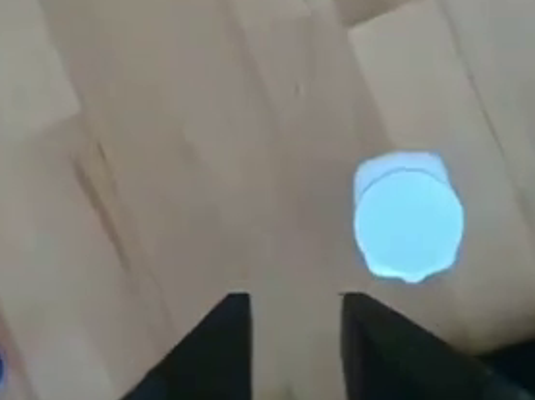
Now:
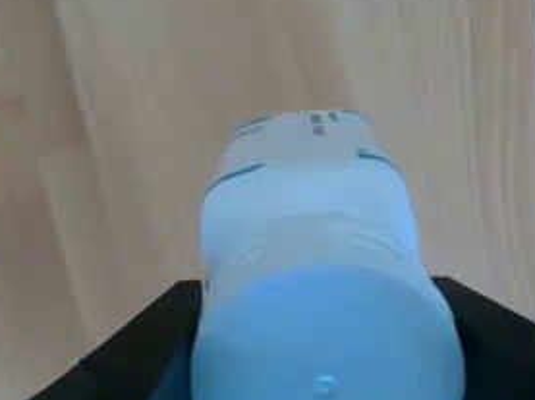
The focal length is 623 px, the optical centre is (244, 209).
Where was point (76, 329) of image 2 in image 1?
out of view
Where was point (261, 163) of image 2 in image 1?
moved
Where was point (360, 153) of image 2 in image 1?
moved
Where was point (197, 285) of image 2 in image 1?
on the gripper
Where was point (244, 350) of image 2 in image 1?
moved
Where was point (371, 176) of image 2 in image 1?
moved
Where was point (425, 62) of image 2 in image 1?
out of view
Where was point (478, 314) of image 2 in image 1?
on the gripper
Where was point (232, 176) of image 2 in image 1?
moved
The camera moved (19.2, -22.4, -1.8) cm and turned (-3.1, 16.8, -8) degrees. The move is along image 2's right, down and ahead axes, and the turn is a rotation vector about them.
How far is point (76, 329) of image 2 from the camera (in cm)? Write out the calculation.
Same point in image 1: out of view, so can't triangulate
Estimated depth ≈ 29.9 cm
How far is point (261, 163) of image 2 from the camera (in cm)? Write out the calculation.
Same point in image 1: it moved, so can't triangulate
Estimated depth ≈ 10.7 cm
